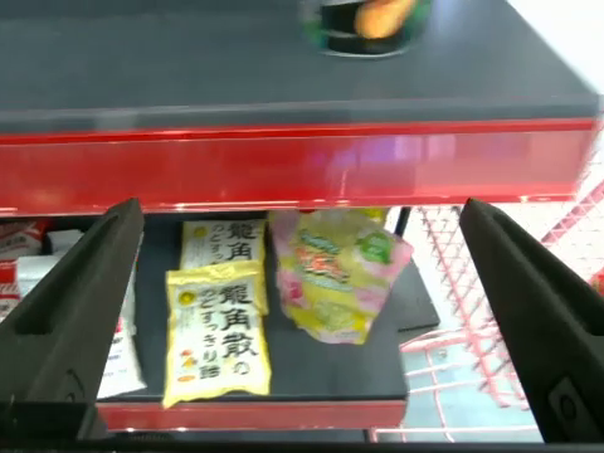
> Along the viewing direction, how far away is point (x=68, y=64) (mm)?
Somewhere near 213 millimetres.
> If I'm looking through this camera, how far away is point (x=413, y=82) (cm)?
Approximately 20.8 centimetres.
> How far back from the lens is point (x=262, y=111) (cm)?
The depth is 18.9 centimetres.
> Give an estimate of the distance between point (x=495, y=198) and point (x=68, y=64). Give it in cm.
About 23.7 centimetres apart.
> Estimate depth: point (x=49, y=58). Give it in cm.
I'd say 21.9 centimetres.
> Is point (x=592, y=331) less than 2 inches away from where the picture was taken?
no
